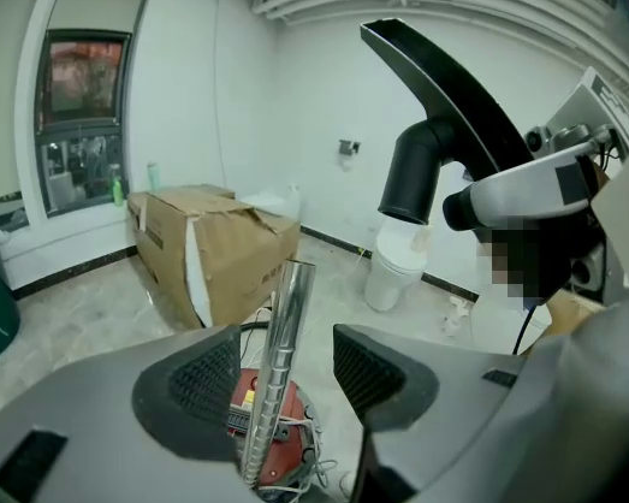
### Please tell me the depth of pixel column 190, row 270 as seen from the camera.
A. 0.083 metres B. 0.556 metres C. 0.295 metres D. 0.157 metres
B

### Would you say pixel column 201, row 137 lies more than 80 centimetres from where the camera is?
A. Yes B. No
A

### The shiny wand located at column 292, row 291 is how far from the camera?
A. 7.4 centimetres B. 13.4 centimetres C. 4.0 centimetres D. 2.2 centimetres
B

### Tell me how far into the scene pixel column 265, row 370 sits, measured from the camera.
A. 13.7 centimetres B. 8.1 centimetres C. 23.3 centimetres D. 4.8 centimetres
A

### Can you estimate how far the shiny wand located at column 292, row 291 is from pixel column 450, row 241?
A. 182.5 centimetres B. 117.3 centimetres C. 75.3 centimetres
A

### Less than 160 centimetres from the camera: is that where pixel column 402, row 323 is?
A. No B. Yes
B

